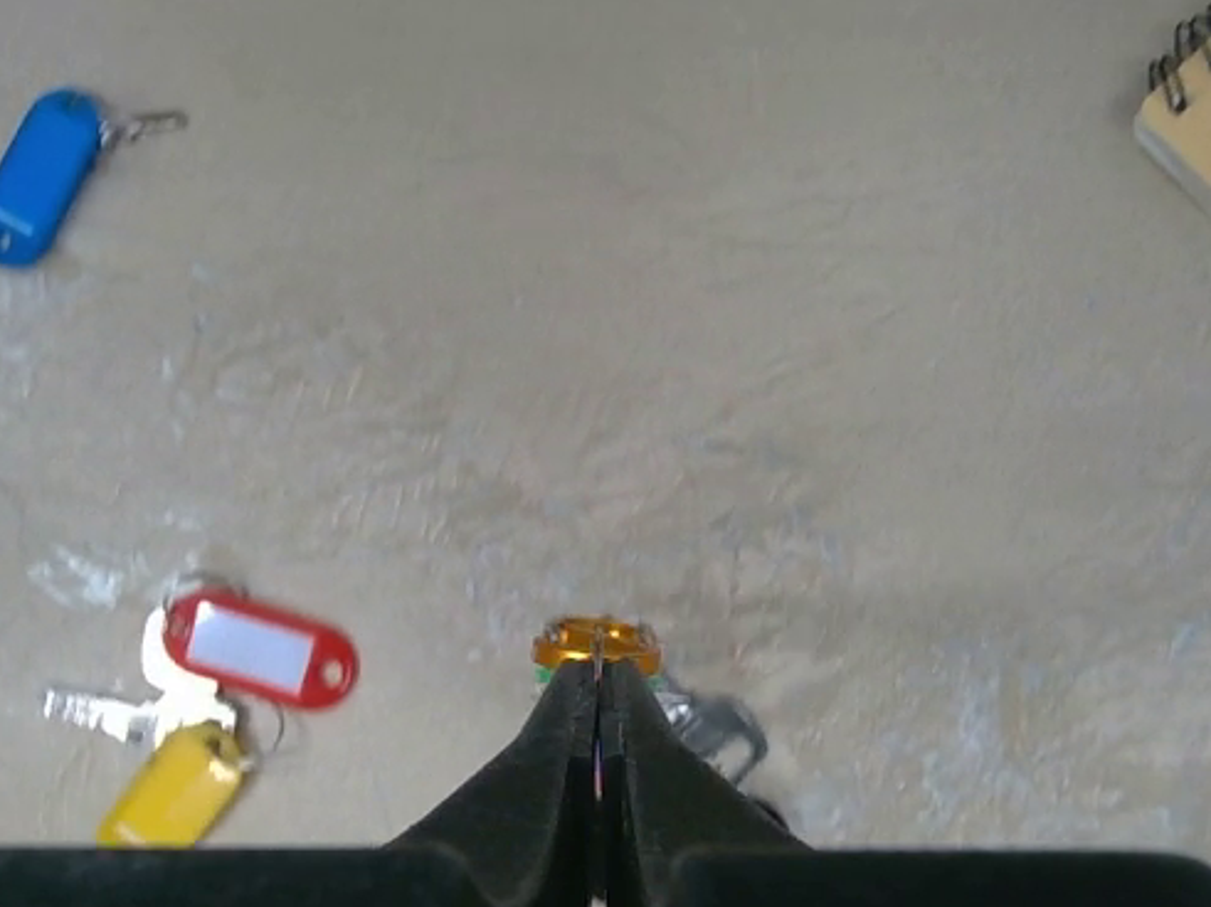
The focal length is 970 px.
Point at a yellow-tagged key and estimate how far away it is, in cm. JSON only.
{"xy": [186, 784], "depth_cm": 23.7}
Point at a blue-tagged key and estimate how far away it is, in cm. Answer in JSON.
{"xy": [65, 131], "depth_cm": 24.2}
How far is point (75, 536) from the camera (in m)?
0.246
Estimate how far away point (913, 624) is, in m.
0.234
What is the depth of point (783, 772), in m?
0.235
